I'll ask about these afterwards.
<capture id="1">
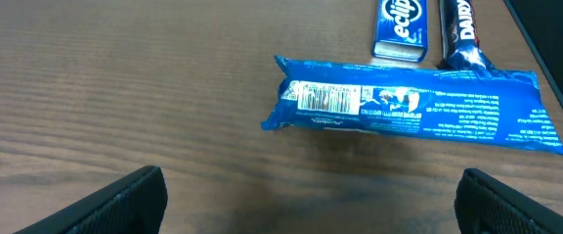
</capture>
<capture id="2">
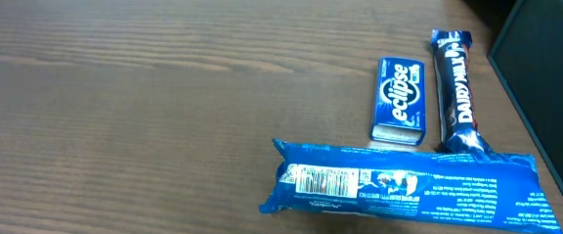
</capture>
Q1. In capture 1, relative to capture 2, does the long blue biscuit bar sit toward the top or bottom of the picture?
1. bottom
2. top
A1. 2.

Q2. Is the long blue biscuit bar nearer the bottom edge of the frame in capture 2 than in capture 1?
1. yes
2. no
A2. 1.

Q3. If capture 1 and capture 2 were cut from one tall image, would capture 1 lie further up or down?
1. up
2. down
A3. 2.

